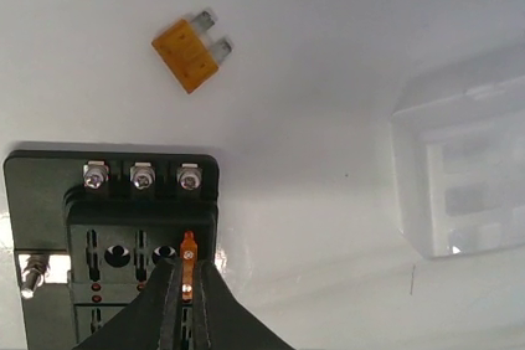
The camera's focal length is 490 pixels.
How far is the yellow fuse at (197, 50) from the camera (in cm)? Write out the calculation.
Physical size ≈ 1.8 cm
Opposite edges: (176, 22), (214, 73)
Size in the image = √((214 − 176)² + (73 − 22)²) = 64 px
Distance = focal length × physical size / size in the image = 490 × 1.8 / 64 = 13.8 cm
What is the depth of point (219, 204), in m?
0.170
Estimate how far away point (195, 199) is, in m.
0.160
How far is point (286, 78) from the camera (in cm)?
15.1
